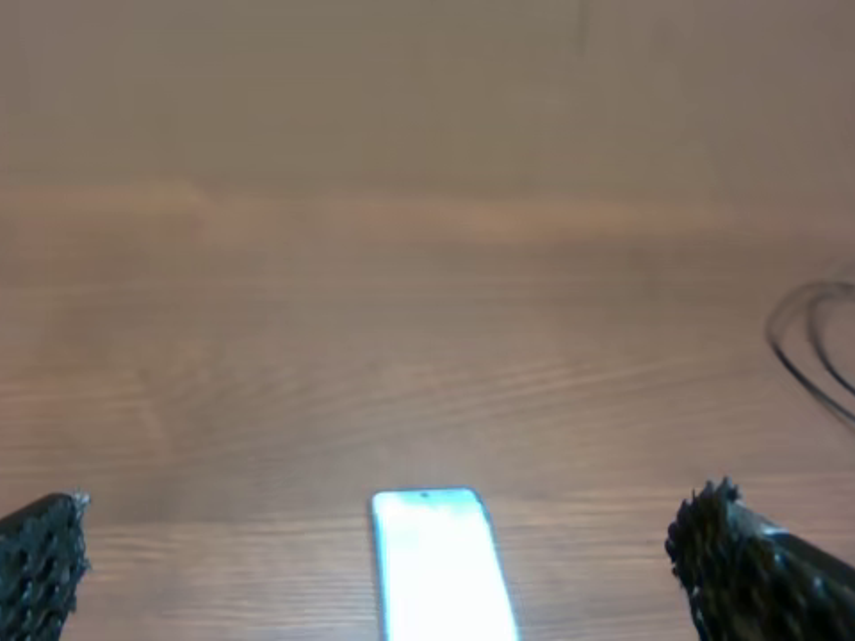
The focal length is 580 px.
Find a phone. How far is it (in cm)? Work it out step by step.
Position in the image: (446, 602)
Edges: (379, 573), (498, 561)
Size in pixels = √((498 - 379)² + (573 - 561)²) = 120 px
Physical size ≈ 7.8 cm
Depth = focal length × physical size / size in pixels = 580 × 7.8 / 120 = 37.7 cm
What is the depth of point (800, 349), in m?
0.55
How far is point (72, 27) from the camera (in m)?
0.50
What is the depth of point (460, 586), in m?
0.36
